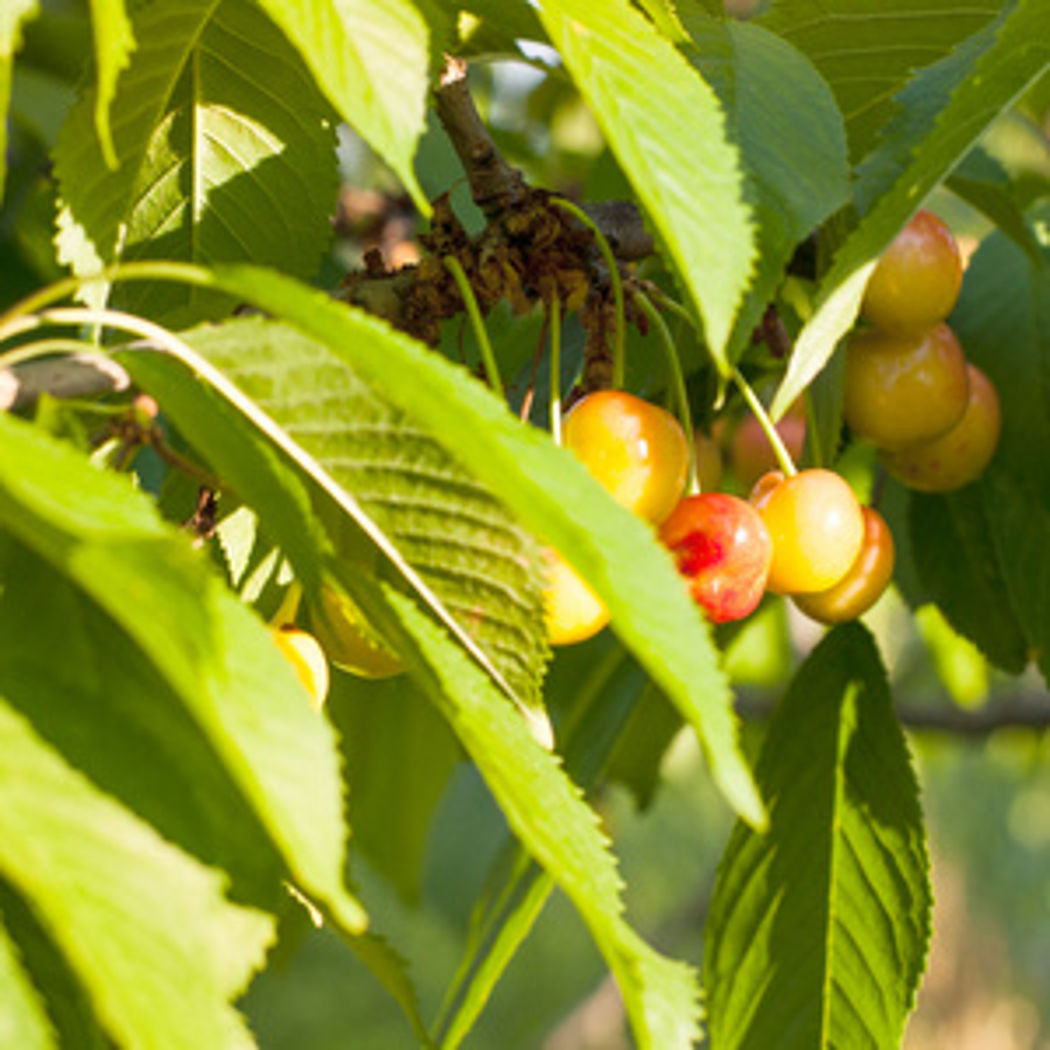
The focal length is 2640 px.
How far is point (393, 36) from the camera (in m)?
0.343
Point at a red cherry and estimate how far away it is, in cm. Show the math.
Position in the image: (719, 554)
Edges: (694, 498), (747, 614)
Apparent size = √((747 - 694)² + (614 - 498)²) = 128 px
Real size ≈ 2.0 cm
Distance = focal length · real size / apparent size = 2640 · 2.0 / 128 = 41.2 cm
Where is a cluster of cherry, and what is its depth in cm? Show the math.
Position in the image: (806, 502)
Edges: (547, 635), (960, 355)
Apparent size = √((960 - 547)² + (635 - 355)²) = 499 px
Real size ≈ 8.5 cm
Distance = focal length · real size / apparent size = 2640 · 8.5 / 499 = 45.0 cm
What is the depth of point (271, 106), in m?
0.446
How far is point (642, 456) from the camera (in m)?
0.416
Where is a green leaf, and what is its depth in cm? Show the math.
Position in the image: (540, 505)
Edges: (239, 267), (757, 820)
Apparent size = √((757 - 239)² + (820 - 267)²) = 758 px
Real size ≈ 9.4 cm
Distance = focal length · real size / apparent size = 2640 · 9.4 / 758 = 32.7 cm
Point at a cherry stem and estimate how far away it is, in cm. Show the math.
Position in the image: (677, 379)
Edges: (645, 295), (698, 491)
Apparent size = √((698 - 645)² + (491 - 295)²) = 203 px
Real size ≈ 3.4 cm
Distance = focal length · real size / apparent size = 2640 · 3.4 / 203 = 44.2 cm
